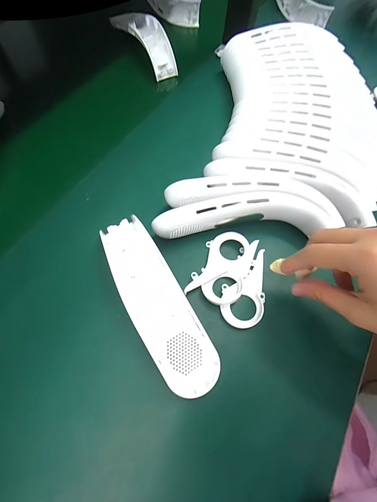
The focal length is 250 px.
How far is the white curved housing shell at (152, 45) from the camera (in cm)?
45.8
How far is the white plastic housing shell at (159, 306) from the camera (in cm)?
25.4
